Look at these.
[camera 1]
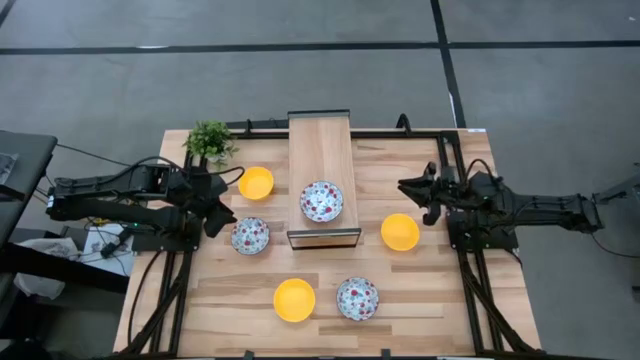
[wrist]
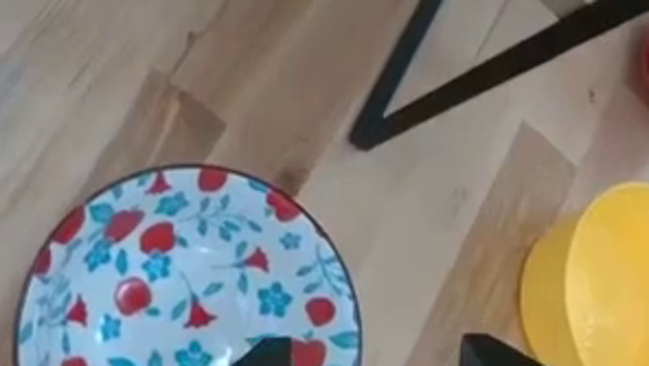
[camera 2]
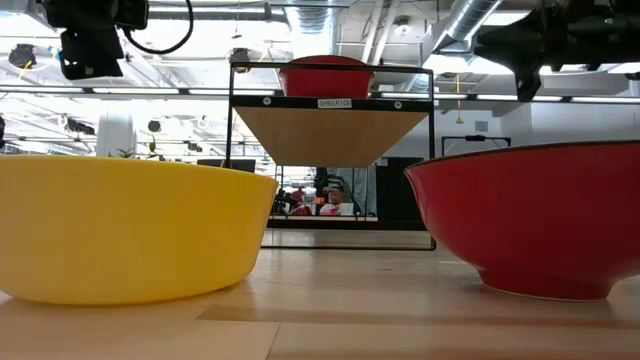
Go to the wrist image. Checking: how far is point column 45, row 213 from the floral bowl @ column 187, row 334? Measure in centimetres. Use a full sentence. The floral bowl @ column 187, row 334 lies at a distance from point column 45, row 213 of about 7.1 centimetres.
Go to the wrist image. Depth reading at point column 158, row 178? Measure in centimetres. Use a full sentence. The scene depth at point column 158, row 178 is 23.9 centimetres.
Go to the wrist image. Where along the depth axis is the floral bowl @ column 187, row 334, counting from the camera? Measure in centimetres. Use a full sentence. The distance from the camera to the floral bowl @ column 187, row 334 is 27.5 centimetres.
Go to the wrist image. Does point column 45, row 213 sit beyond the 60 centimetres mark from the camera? No.
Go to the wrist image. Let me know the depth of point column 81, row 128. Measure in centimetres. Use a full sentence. Looking through the camera, point column 81, row 128 is about 28.5 centimetres away.
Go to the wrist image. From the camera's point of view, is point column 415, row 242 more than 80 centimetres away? No.
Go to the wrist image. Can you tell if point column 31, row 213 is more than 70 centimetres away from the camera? No.
